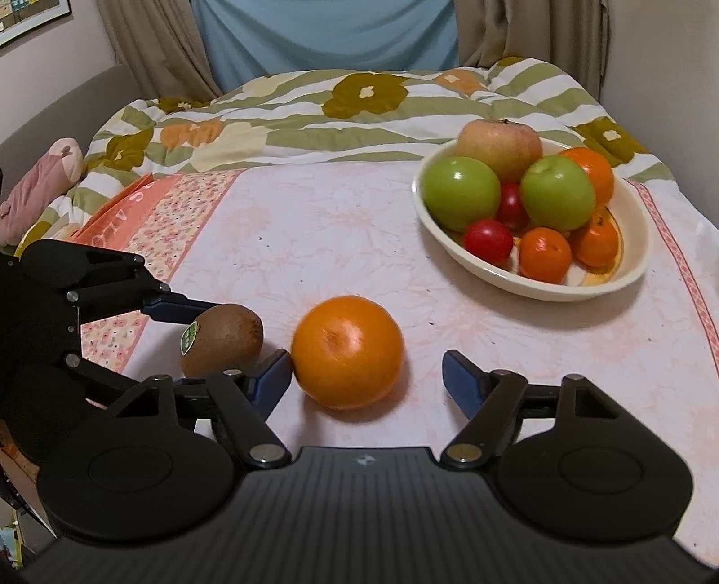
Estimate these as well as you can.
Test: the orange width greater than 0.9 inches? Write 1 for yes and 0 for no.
1

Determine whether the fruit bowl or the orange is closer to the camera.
orange

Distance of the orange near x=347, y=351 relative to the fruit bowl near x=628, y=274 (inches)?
7.0

